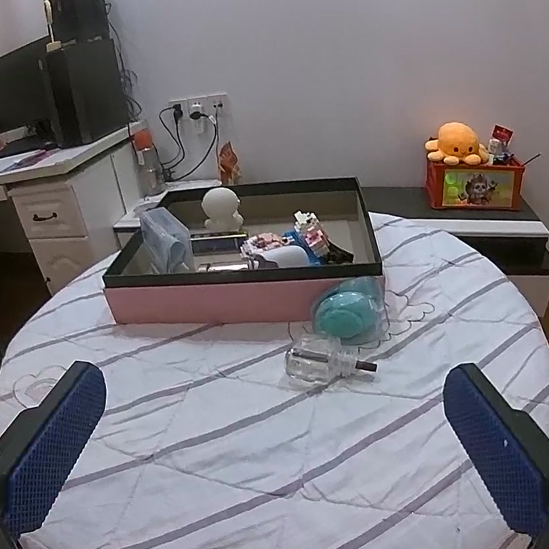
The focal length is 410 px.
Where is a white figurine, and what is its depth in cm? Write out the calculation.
Pixel: (221, 206)
Endpoints: (217, 187), (226, 234)
Span in the image = √((226 − 217)² + (234 − 187)²) = 48 px
Real span ≈ 6.2 cm
Distance = focal length × real span / span in the image = 410 × 6.2 / 48 = 53.0 cm
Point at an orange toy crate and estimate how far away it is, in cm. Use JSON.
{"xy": [474, 187], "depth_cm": 120.6}
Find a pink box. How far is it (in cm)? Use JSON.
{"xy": [214, 302], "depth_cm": 38.6}
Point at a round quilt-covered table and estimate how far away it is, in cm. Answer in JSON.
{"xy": [254, 459], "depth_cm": 25.6}
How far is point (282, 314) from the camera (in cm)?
38.6
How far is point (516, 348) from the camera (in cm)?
30.4
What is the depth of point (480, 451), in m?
0.082
